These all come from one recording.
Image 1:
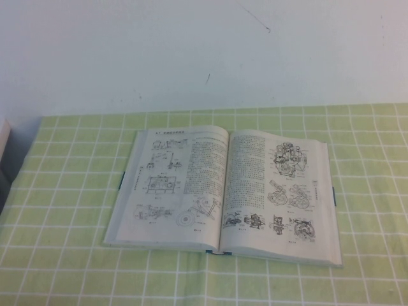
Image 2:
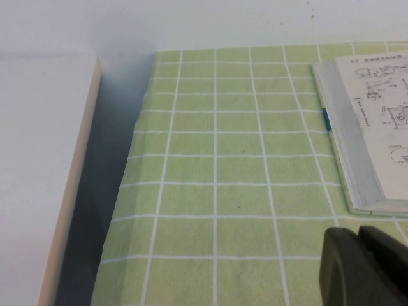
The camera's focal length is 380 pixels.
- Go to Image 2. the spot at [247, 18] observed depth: 57.6 centimeters.
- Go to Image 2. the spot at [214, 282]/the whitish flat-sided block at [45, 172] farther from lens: The whitish flat-sided block at [45, 172].
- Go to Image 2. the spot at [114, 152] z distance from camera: 75.2 centimeters.
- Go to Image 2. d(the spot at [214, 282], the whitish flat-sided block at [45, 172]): 21.6 centimeters.
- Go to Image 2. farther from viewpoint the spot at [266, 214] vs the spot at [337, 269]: The spot at [266, 214].
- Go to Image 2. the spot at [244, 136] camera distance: 43.1 centimeters.
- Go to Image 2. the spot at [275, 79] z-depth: 53.0 centimeters.
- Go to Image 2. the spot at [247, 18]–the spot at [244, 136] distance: 23.6 centimeters.
